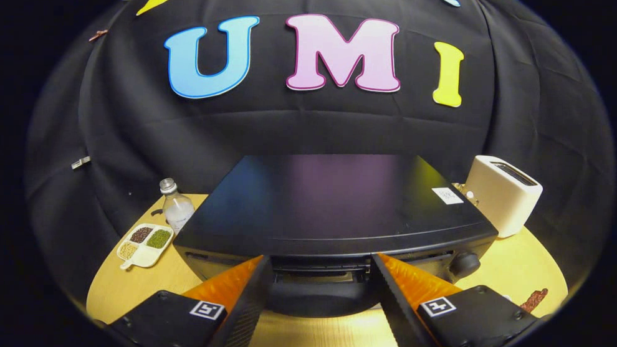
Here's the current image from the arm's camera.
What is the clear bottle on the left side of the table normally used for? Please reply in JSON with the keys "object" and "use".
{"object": "clear bottle", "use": "holding water or another drink"}
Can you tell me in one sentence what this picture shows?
A gripper with orange and black fingers faces a black oven-like appliance on a light wooden table, with colourful letters on a dark cloth behind it.
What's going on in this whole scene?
A wide-angle camera looks over two gripper fingers at a black box-shaped appliance on a pale wooden table. A clear bottle and a white divided dish of small food-like pieces sit on the left, and a white appliance that looks like a toaster stands on the right. Behind the table hangs a dark cloth decorated with large blue, pink and yellow letters.
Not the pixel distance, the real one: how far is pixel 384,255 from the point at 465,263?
I get 10.7 cm.
